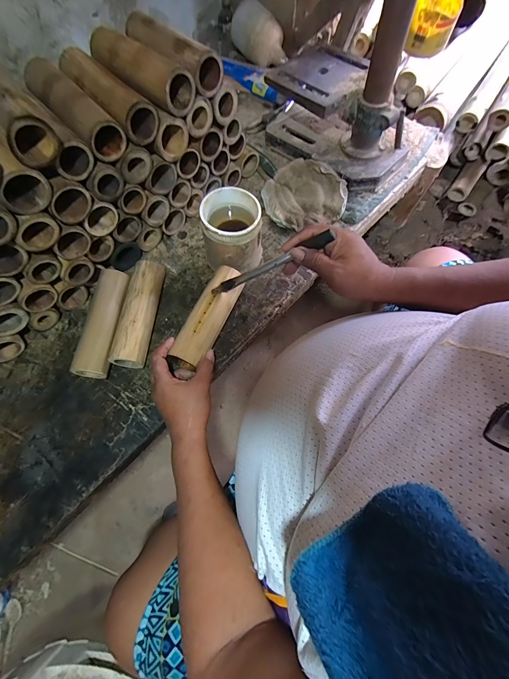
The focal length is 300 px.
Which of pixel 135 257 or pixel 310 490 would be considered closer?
pixel 310 490

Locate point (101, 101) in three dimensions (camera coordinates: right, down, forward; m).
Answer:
(-0.207, -0.321, 0.409)

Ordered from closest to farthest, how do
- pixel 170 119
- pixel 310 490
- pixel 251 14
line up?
pixel 310 490 < pixel 170 119 < pixel 251 14

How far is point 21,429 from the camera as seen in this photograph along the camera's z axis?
0.47 m

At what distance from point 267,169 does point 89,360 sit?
1.758ft

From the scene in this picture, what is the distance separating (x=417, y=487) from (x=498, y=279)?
29.4 centimetres

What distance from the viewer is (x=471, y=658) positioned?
0.12 m

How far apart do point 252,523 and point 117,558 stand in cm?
79.9

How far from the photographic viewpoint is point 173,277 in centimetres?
56.8

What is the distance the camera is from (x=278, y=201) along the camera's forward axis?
2.022ft

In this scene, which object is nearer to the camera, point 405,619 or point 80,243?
point 405,619

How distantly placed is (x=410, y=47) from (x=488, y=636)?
2.977ft

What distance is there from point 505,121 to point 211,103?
685 mm

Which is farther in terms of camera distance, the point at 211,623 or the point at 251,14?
the point at 251,14

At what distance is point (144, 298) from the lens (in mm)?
499

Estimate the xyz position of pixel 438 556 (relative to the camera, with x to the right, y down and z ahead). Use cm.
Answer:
(8.9, 10.5, 14.7)

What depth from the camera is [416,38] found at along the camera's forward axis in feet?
1.98

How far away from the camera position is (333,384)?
29.5 centimetres

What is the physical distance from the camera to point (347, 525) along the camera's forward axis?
7.68 inches

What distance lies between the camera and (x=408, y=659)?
0.13m

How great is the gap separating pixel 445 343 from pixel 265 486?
220mm

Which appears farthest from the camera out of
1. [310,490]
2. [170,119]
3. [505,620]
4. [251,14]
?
[251,14]

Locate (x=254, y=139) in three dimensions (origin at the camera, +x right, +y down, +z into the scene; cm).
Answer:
(-0.1, -46.5, 70.4)
